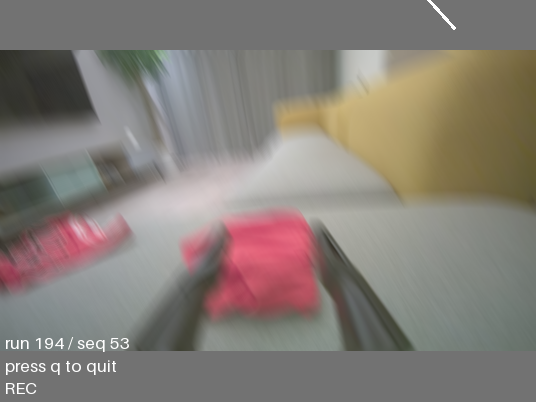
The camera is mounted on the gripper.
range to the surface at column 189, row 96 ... 353 centimeters.
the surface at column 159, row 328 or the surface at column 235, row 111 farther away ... The surface at column 235, row 111.
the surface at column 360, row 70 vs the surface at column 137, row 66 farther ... The surface at column 137, row 66.
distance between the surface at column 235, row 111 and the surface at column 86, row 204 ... 258 centimeters.
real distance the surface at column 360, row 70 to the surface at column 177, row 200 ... 220 centimeters.
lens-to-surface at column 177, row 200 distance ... 190 centimeters.
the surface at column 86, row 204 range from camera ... 219 centimeters.
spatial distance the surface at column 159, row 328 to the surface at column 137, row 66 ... 383 centimeters.
